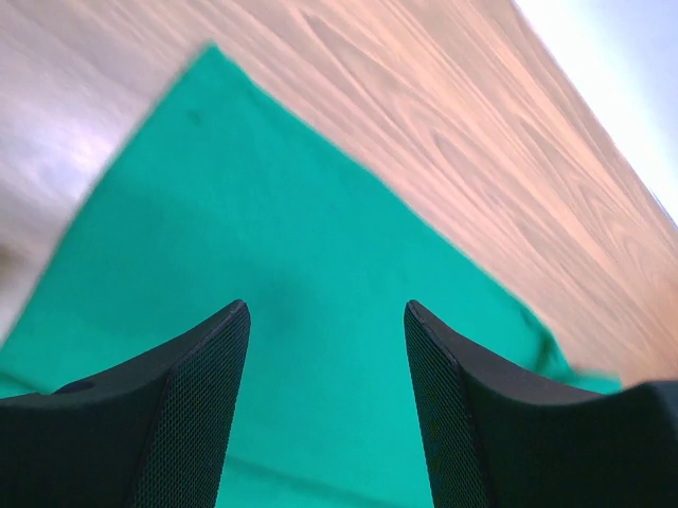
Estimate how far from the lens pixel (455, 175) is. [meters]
0.327
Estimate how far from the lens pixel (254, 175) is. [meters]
0.257
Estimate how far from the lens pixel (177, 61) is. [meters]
0.233
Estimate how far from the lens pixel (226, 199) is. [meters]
0.251
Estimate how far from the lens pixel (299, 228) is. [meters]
0.273
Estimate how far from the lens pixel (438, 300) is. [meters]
0.330
